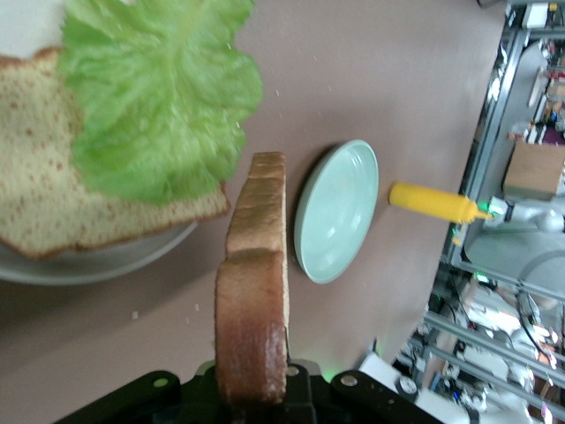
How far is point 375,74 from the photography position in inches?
19.35

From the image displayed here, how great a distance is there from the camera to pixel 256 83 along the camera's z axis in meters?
0.250

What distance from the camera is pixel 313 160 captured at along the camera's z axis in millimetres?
426

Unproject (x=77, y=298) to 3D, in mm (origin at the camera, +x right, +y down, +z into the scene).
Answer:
(-146, 57, 238)

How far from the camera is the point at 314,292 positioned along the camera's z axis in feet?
1.772

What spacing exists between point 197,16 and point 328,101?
0.231m

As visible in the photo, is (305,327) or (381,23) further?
(305,327)

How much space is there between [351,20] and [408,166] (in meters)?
0.393

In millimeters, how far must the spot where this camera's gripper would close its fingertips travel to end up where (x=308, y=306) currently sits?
384

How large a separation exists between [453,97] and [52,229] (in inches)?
36.52

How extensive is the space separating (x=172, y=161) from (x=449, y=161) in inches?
39.81

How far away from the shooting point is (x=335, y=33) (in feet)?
1.267

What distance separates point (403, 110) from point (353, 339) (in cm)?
50.6

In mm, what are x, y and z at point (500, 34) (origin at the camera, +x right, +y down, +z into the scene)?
(702, -593, 1110)

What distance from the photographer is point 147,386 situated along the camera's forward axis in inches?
4.24

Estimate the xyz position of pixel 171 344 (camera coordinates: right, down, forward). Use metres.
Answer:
(-0.108, 0.122, 0.323)

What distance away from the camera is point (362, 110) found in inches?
19.37

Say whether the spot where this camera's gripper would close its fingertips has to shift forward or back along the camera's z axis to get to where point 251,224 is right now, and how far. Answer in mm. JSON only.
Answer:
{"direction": "back", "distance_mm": 62}

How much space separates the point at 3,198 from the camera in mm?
167

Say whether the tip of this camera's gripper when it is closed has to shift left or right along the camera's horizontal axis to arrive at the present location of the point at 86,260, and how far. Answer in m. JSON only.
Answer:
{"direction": "left", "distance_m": 0.116}

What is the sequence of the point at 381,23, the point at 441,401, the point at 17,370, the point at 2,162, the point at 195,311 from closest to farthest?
the point at 2,162 → the point at 17,370 → the point at 195,311 → the point at 381,23 → the point at 441,401

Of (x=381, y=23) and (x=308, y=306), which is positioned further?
(x=308, y=306)

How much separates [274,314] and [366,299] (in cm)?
73.8

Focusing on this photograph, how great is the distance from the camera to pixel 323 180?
1.453 ft

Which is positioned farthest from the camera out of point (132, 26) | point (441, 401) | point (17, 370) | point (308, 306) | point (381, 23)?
point (441, 401)

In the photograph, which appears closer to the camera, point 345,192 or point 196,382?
point 196,382

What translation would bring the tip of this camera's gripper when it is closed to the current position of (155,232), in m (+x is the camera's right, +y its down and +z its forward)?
(-0.077, -0.051, 0.065)
